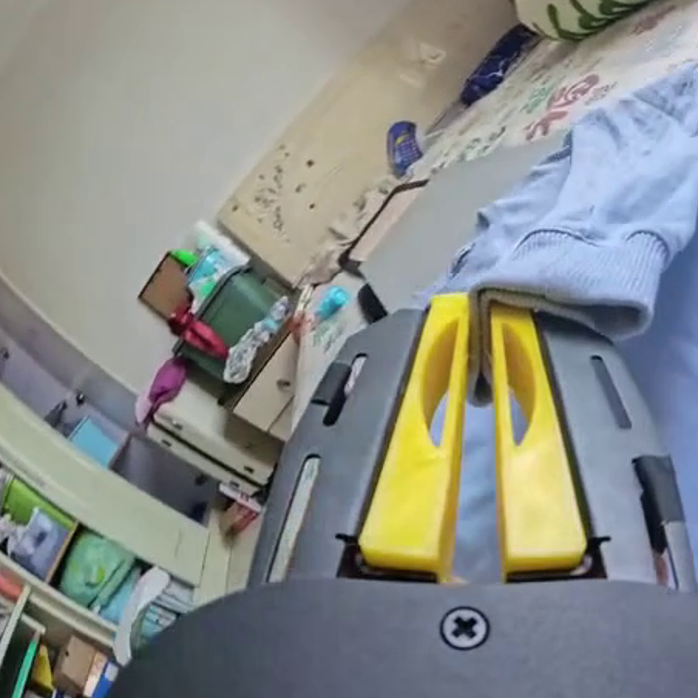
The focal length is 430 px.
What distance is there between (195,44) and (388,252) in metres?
3.062

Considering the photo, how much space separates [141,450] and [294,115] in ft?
11.877

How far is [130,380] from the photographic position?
13.826 feet

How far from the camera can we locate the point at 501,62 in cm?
271.1

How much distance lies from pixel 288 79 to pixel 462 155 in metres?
2.259

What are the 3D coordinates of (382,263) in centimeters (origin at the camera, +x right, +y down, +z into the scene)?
(14.9, -39.8, 200.2)

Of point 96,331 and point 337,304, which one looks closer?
point 337,304

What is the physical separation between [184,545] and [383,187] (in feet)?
11.674

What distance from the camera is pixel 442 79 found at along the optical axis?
3.294 meters

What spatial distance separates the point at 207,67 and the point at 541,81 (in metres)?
3.064

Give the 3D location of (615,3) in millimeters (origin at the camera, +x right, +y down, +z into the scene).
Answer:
(1060, -1500, 1219)

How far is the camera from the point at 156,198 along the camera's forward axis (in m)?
3.744

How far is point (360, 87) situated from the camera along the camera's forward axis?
3393 millimetres

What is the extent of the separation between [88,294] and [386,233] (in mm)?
3200

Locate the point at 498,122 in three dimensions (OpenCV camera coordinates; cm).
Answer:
(70.4, -113.5, 187.5)

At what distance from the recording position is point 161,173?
3.674 meters

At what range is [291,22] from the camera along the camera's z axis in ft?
10.592

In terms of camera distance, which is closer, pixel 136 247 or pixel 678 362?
pixel 678 362

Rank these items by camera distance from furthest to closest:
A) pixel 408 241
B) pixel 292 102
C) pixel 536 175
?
pixel 292 102 → pixel 408 241 → pixel 536 175

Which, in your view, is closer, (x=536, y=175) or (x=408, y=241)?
(x=536, y=175)

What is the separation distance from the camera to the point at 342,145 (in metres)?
3.535

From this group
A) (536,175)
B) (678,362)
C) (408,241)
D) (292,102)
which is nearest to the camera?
(678,362)

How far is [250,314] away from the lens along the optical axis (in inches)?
139.48
